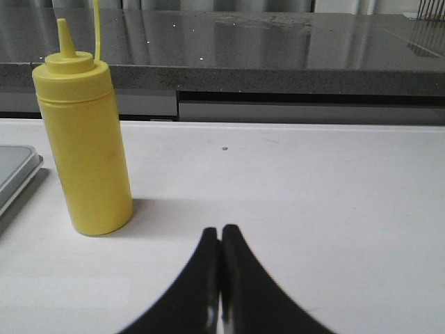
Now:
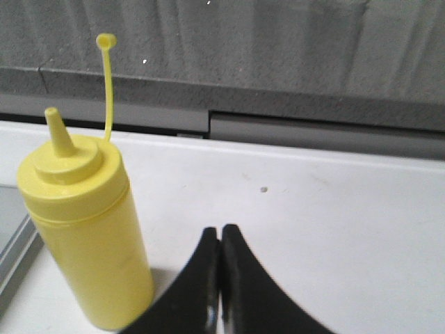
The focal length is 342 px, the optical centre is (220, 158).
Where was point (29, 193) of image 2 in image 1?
[40, 79]
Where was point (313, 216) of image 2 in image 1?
[266, 161]
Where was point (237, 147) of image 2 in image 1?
[202, 124]
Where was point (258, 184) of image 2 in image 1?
[220, 145]
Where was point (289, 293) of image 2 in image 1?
[246, 206]
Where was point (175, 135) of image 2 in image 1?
[148, 120]
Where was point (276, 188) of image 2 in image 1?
[235, 147]
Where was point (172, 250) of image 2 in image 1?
[148, 187]
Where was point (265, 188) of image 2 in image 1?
[226, 148]
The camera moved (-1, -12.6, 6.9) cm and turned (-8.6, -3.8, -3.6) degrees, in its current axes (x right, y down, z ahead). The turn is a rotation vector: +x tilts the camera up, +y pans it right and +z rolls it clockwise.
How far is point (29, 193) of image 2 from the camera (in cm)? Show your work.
In image 1: (40, 79)
Lens distortion: small
With the camera's turn undone = (40, 79) rotated by (8.6, 3.8, 3.6) degrees = (67, 15)
Parallax in y = 15 − 193 = -178 px
Pixels from centre = 15 − 158 = -143 px
Depth = (focal length × move down − pixels from centre × move ahead) / parallax = (342 × (-12.6) − (-143) × 6.9) / (-178) = (-4309.2 − (-986.7)) / (-178) = -3322.5 / (-178) = 18.7 cm
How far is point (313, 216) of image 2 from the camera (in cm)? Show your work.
In image 1: (266, 161)
Lens distortion: small
With the camera's turn undone = (266, 161) rotated by (8.6, 3.8, 3.6) degrees = (291, 113)
Parallax in y = 113 − 216 = -103 px
Pixels from centre = 113 − 158 = -45 px
Depth = (focal length × move down − pixels from centre × move ahead) / parallax = (342 × (-12.6) − (-45) × 6.9) / (-103) = (-4309.2 − (-310.5)) / (-103) = -3998.7 / (-103) = 38.8 cm
